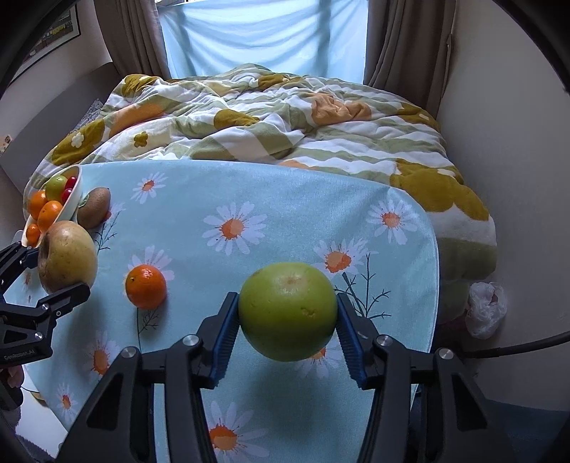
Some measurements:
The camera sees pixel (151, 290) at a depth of 14 centimeters.
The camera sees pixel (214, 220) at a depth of 20 centimeters.
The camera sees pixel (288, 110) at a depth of 56 centimeters.
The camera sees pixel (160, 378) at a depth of 6 centimeters.
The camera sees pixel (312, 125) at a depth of 61 centimeters.
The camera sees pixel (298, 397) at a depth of 13 centimeters.
